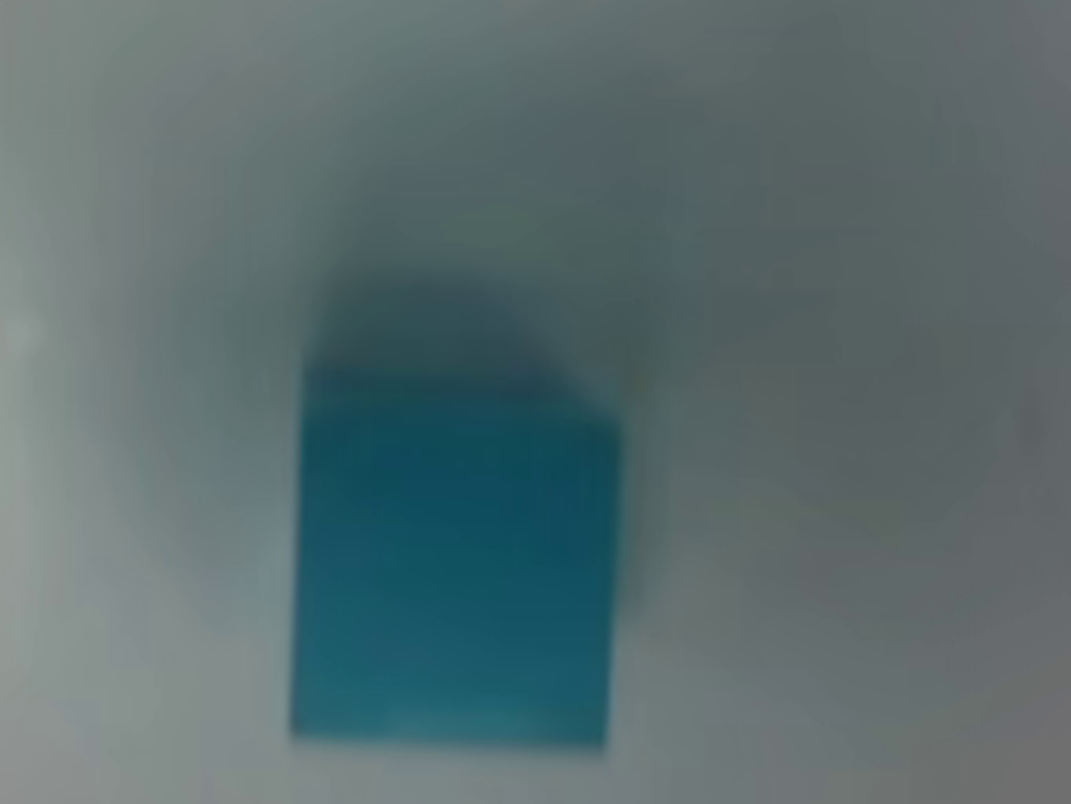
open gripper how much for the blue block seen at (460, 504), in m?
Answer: The width of the blue block seen at (460, 504) is 0.039 m.
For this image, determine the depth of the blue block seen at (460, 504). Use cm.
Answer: Looking through the camera, the blue block seen at (460, 504) is about 23.6 cm away.
